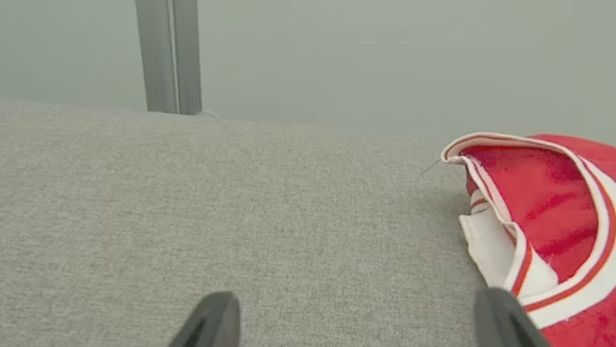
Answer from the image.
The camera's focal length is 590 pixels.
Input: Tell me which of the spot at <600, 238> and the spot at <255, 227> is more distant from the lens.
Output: the spot at <255, 227>
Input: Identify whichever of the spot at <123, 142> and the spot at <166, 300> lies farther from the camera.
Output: The more distant is the spot at <123, 142>.
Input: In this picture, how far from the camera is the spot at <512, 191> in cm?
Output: That's 31.3 cm.
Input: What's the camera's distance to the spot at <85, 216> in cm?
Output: The spot at <85, 216> sits about 32.8 cm away.
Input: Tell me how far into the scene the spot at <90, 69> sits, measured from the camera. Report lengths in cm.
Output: The camera is 79.8 cm from the spot at <90, 69>.
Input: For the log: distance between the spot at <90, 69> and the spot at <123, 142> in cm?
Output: approx 42.0 cm
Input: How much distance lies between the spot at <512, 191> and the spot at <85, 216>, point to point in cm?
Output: 23.0 cm or so.
